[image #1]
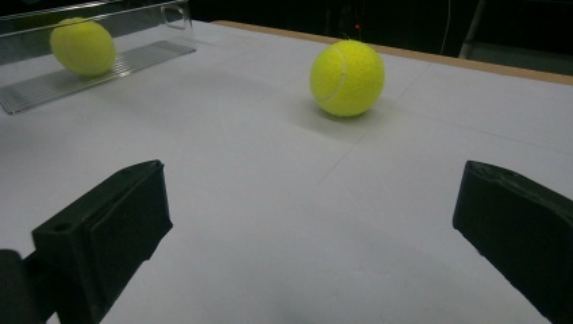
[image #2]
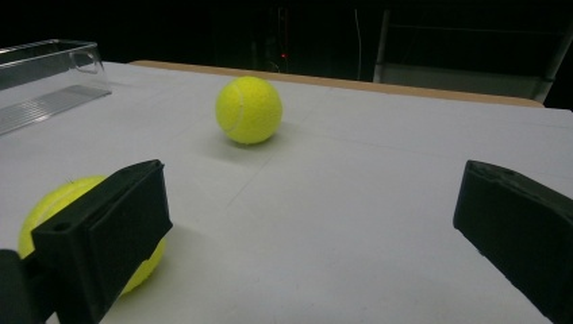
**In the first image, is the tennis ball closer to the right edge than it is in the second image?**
Yes

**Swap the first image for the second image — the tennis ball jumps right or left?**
Left

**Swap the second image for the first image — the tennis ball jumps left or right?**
Right

